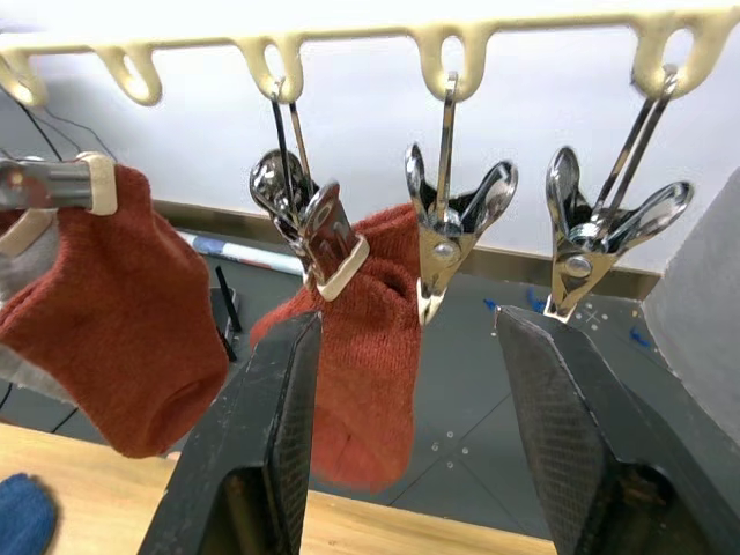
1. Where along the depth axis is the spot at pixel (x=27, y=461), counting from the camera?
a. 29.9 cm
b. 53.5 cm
a. 29.9 cm
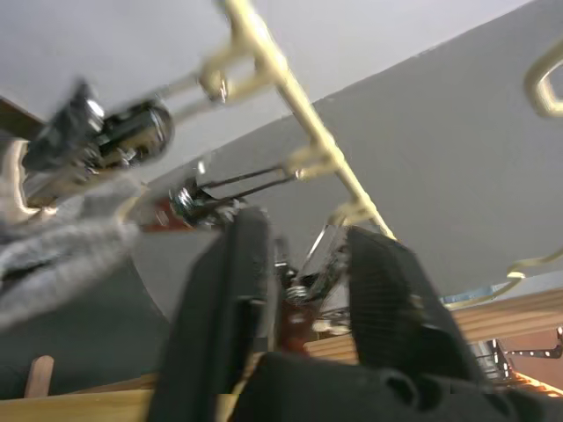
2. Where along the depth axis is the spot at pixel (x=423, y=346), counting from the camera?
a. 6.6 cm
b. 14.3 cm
a. 6.6 cm
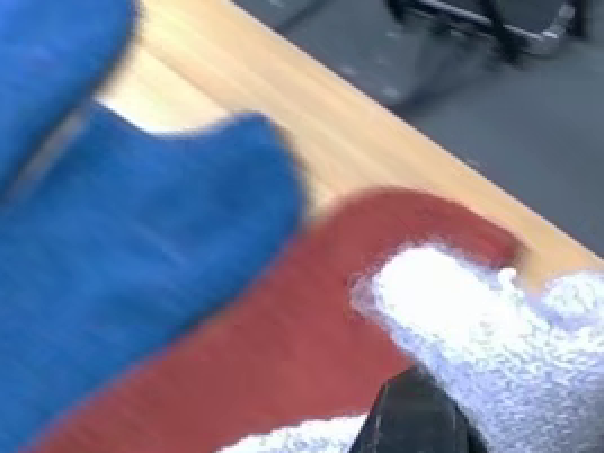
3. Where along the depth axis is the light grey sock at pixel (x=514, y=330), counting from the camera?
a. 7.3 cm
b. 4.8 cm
a. 7.3 cm
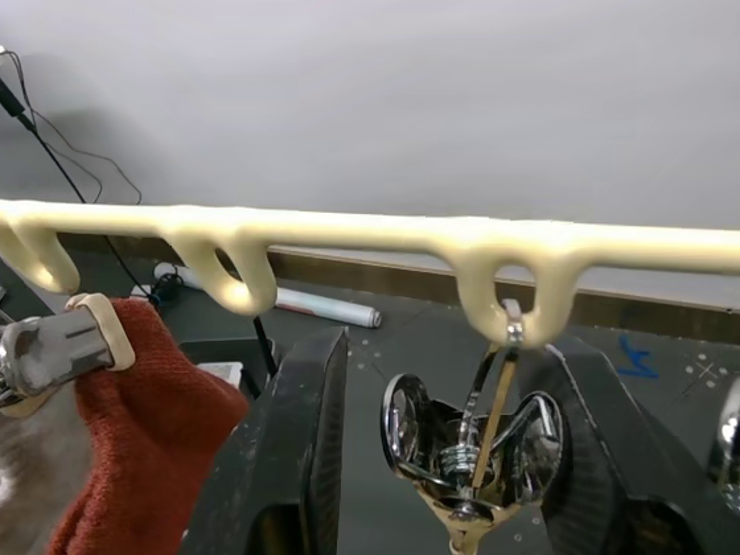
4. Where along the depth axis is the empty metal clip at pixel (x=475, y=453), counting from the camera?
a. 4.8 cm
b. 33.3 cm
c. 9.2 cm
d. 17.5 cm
c. 9.2 cm
